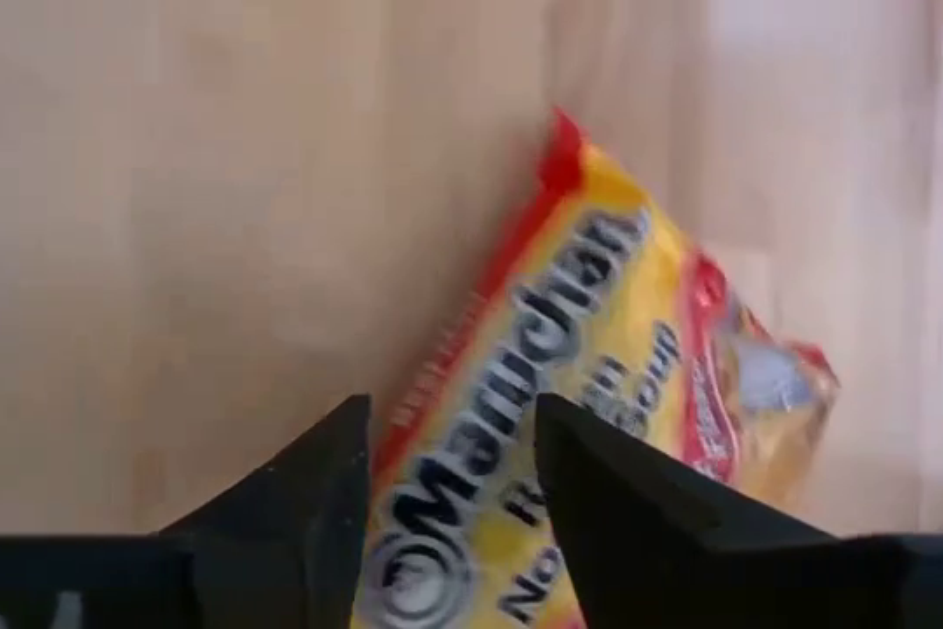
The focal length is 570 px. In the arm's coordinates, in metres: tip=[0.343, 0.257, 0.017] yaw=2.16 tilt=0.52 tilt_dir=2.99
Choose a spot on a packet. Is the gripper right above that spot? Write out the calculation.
Packet: at (568, 332)
Where the gripper would land: (458, 413)
Gap right in the image ≈ 0.023 m
Gap up in the image ≈ 0.016 m
Image right, in the arm's axes = (cos(yaw), sin(yaw)) = (cos(2.16), sin(2.16)) = (-0.556, 0.831)
Image up, in the arm's axes = (-sin(yaw), cos(yaw)) = (-0.831, -0.556)
Move = gap right × image right + gap up × image up = 0.023 × (-0.556, 0.831) + 0.016 × (-0.831, -0.556) = (-0.026, 0.010) m
New position = tip + move = (0.343, 0.257) + (-0.026, 0.010) = (0.317, 0.267) m
Distance to move = √((-0.026)² + 0.010²) = 0.028 m
Lined up (within 0.02 m)? 0.028 ≥ 0.02, so no
